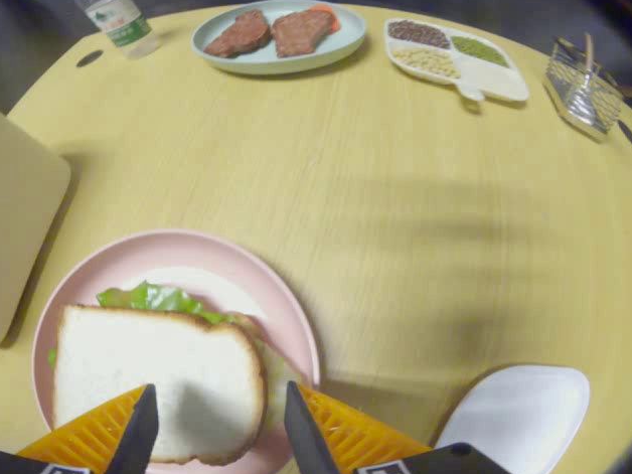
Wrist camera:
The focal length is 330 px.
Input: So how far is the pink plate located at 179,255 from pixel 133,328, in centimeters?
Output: Approximately 6.8 cm.
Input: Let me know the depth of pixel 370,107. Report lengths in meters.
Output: Approximately 0.280 m.
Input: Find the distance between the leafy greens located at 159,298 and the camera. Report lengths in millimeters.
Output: The leafy greens located at 159,298 sits about 188 mm away.
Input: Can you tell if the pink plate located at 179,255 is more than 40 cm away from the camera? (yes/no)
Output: No.
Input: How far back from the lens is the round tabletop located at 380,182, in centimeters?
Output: About 24.4 cm from the camera.
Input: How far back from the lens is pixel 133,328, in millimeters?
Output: 163 mm.
